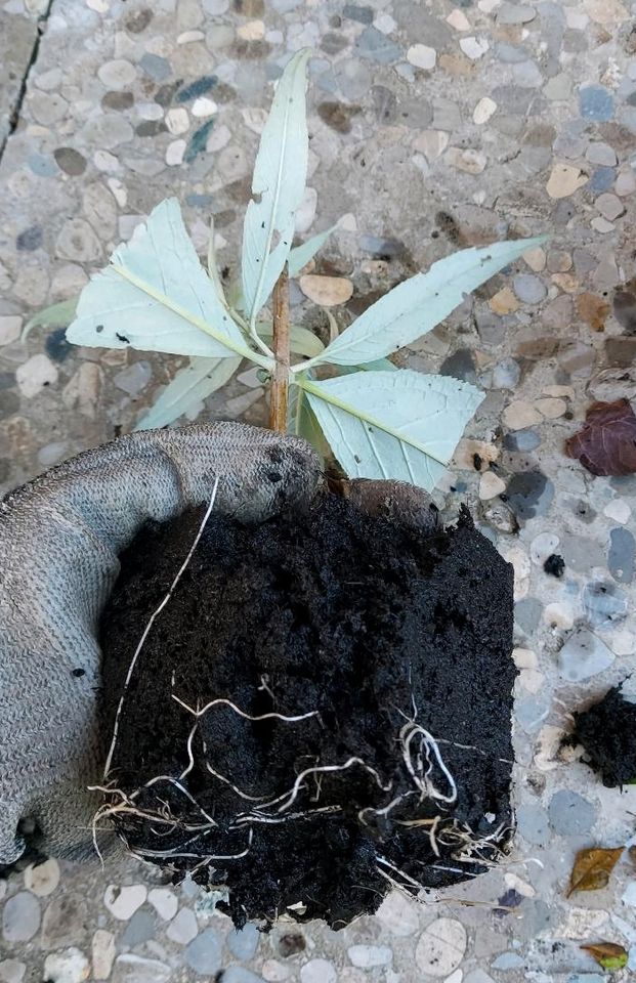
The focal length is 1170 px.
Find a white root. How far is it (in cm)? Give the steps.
Location: (151, 625)
Edge pixels: (103, 776), (216, 477)
Span in the image = sqrt((216 - 103)^2 + (776 - 477)^2) = 320 px
Physical span ≈ 6.7 cm
Depth = focal length * physical span / span in the image = 1170 * 6.7 / 320 = 24.5 cm
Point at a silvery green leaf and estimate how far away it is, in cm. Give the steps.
Location: (277, 186)
Edge pixels: (252, 322), (299, 51)
Span in the image = sqrt((299 - 252)^2 + (322 - 51)^2) = 275 px
Physical span ≈ 6.2 cm
Depth = focal length * physical span / span in the image = 1170 * 6.2 / 275 = 26.4 cm
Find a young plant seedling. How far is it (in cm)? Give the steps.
Location: (243, 329)
Edge pixels: (128, 243), (472, 411)
Span in the image = sqrt((472 - 128)^2 + (411 - 243)^2) = 383 px
Physical span ≈ 9.0 cm
Depth = focal length * physical span / span in the image = 1170 * 9.0 / 383 = 27.5 cm
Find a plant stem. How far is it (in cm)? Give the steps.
Location: (280, 353)
Edge pixels: (278, 431), (286, 263)
Span in the image = sqrt((286 - 278)^2 + (431 - 263)^2) = 168 px
Physical span ≈ 4.0 cm
Depth = focal length * physical span / span in the image = 1170 * 4.0 / 168 = 27.9 cm
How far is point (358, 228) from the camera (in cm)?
34.2
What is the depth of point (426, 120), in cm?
34.5
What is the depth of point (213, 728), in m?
0.222
